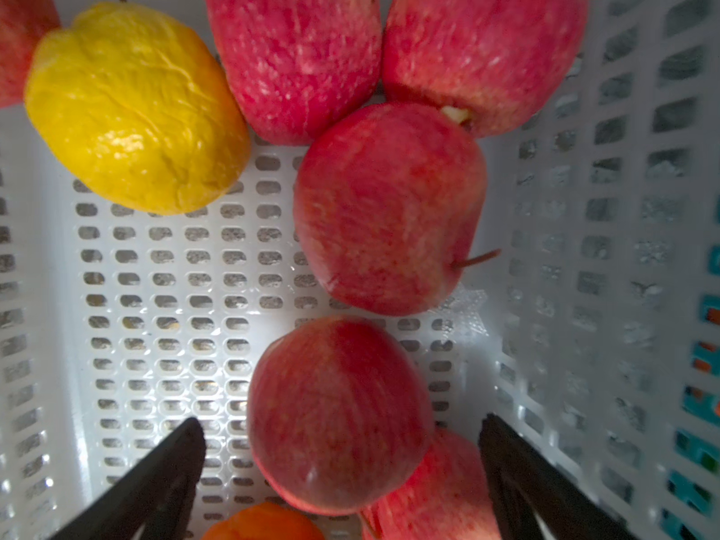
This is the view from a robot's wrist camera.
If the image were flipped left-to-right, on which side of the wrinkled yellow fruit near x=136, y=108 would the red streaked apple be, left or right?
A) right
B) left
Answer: B
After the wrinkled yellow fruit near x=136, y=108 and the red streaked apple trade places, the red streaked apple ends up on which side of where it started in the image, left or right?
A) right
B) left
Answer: B
